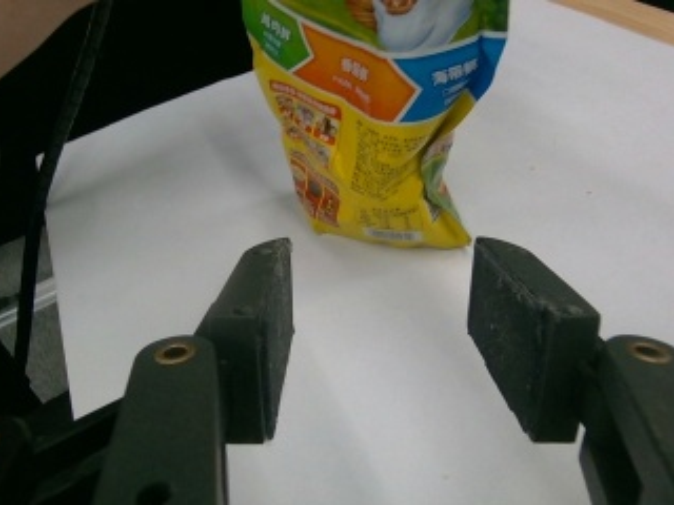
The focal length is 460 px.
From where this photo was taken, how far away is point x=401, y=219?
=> 9.3in
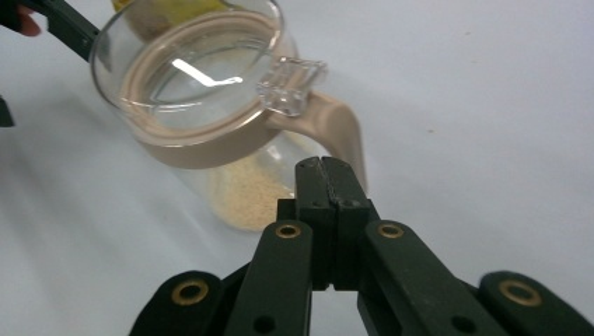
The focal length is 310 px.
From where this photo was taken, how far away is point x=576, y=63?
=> 8.0in
